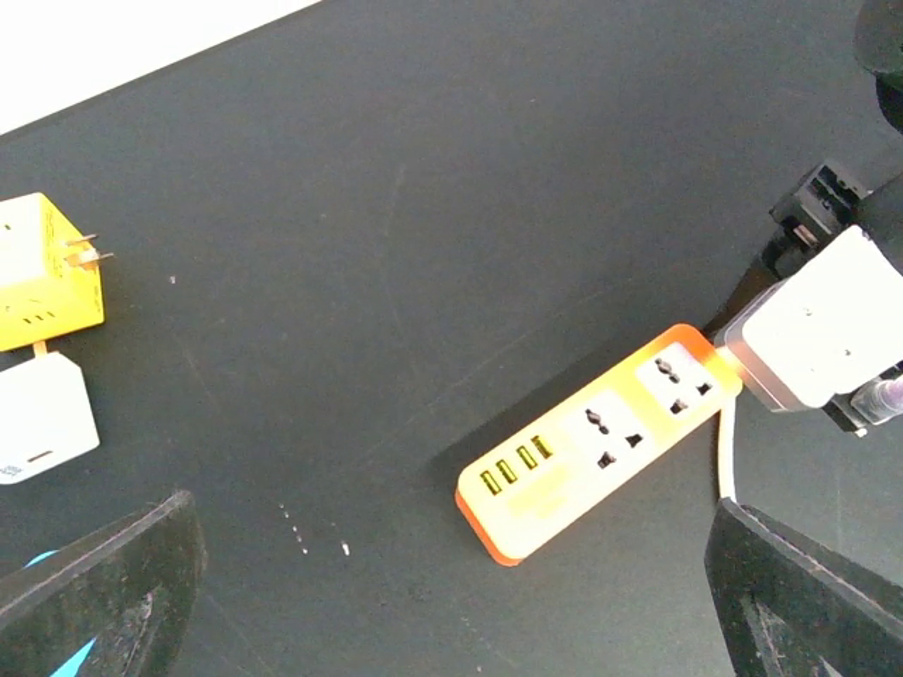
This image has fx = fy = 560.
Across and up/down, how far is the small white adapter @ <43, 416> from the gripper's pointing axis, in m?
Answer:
0.214m left / 0.085m down
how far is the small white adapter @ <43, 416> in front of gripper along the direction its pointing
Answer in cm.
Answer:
about 16.2cm
